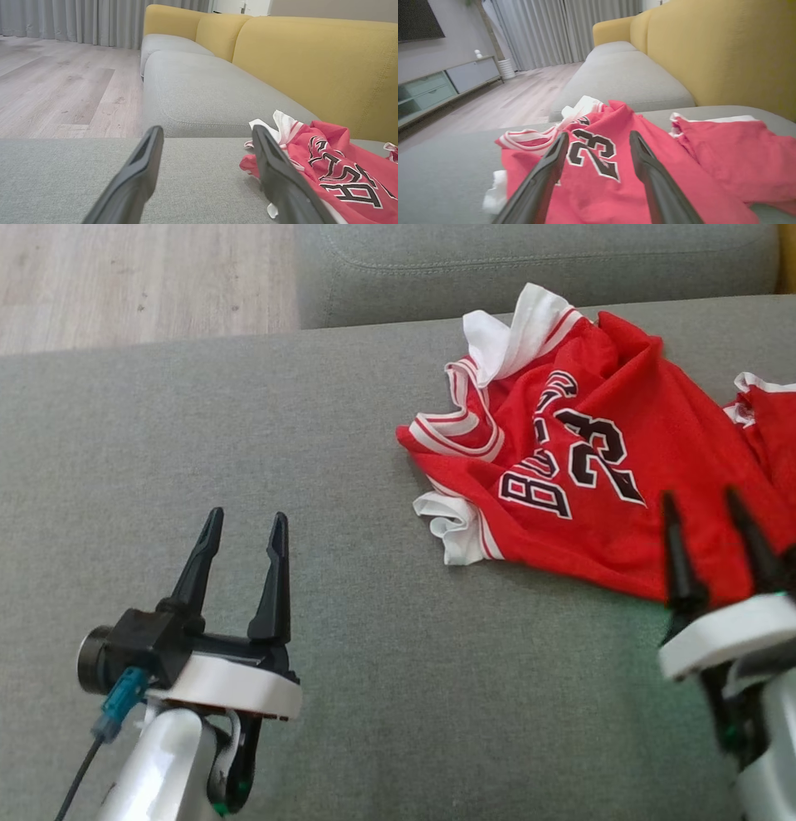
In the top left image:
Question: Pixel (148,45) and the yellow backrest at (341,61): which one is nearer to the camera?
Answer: the yellow backrest at (341,61)

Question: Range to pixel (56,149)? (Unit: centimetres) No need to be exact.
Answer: approximately 33 cm

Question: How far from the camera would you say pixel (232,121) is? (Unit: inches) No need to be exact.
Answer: approximately 24 in

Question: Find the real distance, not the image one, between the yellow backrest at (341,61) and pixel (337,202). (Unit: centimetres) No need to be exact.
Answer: approximately 67 cm

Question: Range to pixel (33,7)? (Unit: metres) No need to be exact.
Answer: approximately 2.99 m

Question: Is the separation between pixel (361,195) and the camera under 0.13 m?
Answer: nope

